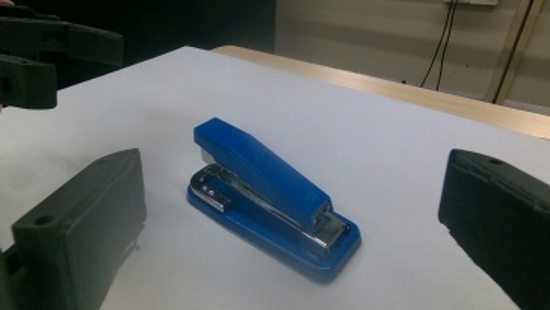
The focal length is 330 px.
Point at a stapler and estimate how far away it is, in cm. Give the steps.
Position in the image: (248, 189)
Edge pixels: (206, 159), (348, 259)
Span in the image = √((348 - 206)² + (259 - 159)²) = 174 px
Physical span ≈ 12.6 cm
Distance = focal length · physical span / span in the image = 330 · 12.6 / 174 = 23.9 cm
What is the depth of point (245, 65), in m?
0.512
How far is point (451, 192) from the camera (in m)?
0.086
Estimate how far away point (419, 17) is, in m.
1.298
